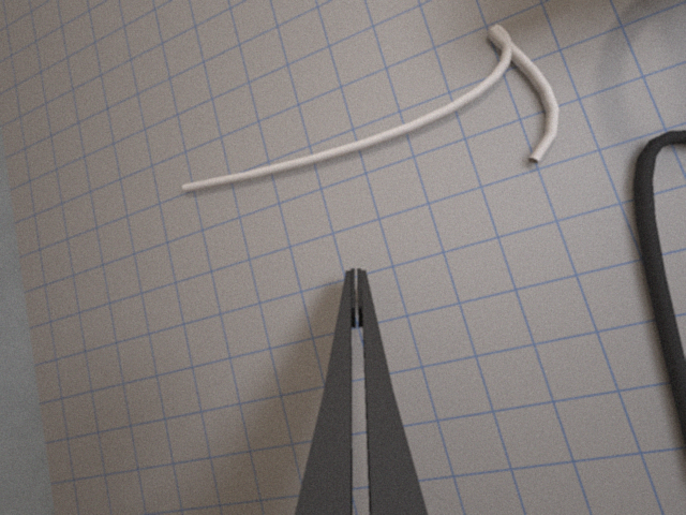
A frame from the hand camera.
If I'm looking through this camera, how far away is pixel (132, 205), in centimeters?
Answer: 19.1
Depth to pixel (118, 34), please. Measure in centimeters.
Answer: 20.2
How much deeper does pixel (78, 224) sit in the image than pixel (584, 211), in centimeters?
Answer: 6.7
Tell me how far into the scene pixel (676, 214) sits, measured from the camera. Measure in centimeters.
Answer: 12.6
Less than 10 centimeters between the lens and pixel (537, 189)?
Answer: no
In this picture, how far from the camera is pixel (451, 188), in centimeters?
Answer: 14.7
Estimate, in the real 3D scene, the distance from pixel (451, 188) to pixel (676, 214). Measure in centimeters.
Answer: 9.8
